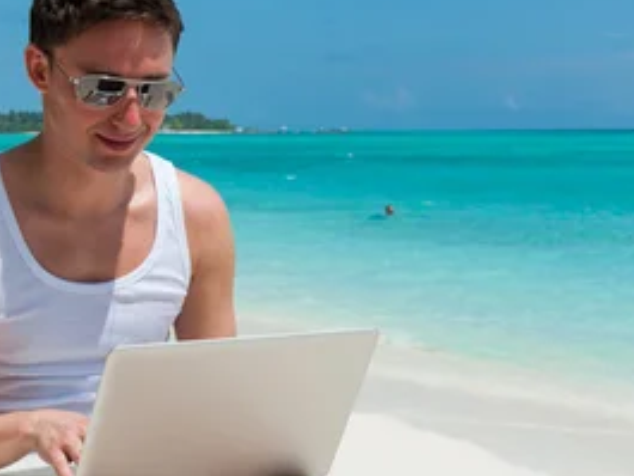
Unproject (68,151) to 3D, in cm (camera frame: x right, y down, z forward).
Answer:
(-43, -15, 254)

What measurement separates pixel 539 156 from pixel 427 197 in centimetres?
4305

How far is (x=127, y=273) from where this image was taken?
2.60 metres

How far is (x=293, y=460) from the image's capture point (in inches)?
96.3

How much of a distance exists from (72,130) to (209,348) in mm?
540

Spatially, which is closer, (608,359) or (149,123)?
(149,123)

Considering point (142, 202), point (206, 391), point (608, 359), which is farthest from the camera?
point (608, 359)

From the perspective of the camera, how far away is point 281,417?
2349 mm

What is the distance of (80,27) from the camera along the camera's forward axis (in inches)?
95.3

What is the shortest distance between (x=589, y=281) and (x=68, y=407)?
1122 centimetres

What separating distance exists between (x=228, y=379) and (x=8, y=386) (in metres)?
0.52

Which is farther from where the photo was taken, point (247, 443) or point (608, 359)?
point (608, 359)

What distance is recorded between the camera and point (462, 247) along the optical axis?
17595 mm

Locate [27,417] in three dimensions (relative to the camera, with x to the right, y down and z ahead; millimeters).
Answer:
(-455, 283, 2328)

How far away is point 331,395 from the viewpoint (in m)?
2.38

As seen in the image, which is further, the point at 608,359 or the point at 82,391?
the point at 608,359

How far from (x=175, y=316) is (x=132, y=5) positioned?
1.98 ft

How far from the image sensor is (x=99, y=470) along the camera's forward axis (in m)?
2.24

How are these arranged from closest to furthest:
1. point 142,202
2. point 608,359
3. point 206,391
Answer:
point 206,391, point 142,202, point 608,359

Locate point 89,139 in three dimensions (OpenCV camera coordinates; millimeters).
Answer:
(-384, -166, 2503)

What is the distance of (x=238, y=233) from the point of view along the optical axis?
825 inches

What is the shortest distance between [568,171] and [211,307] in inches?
1920

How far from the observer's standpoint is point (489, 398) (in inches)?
294
